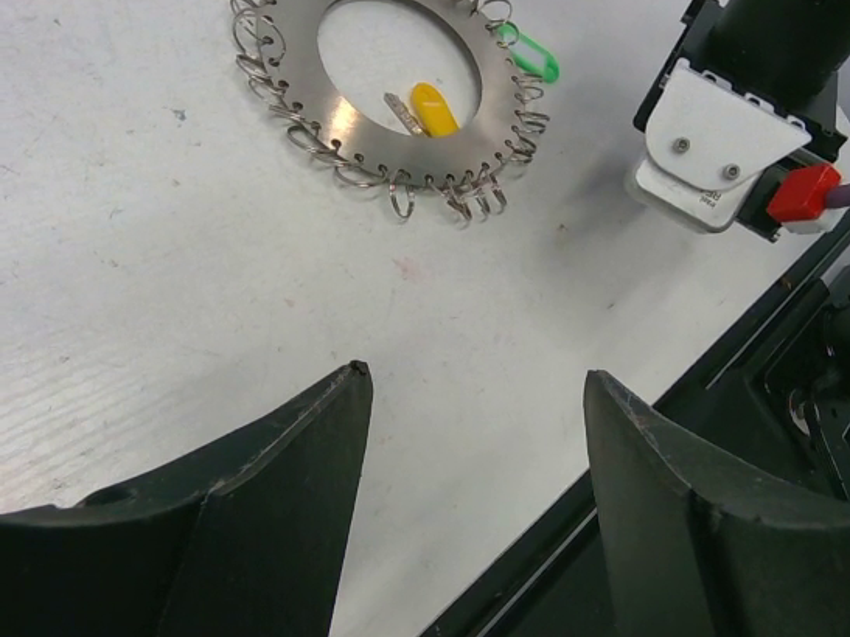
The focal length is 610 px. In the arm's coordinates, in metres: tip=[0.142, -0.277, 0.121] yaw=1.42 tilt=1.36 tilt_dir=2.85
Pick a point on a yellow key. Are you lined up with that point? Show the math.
Yellow key: at (432, 112)
Where the gripper would land if lowered straight down: (332, 451)
Offset right in the image ≈ 0.026 m
Offset up in the image ≈ 0.169 m
Image right, in the arm's axes = (cos(yaw), sin(yaw)) = (cos(1.42), sin(1.42)) = (0.150, 0.989)
Image up, in the arm's axes = (-sin(yaw), cos(yaw)) = (-0.989, 0.150)
Move = offset right × image right + offset up × image up = 0.026 × (0.150, 0.989) + 0.169 × (-0.989, 0.150) = (-0.163, 0.051) m
Goal = tip + move = (0.142, -0.277) + (-0.163, 0.051) = (-0.021, -0.226) m
Distance to move = √((-0.163)² + 0.051²) = 0.171 m
Lined up (within 0.02 m)? 0.171 ≥ 0.02, so no
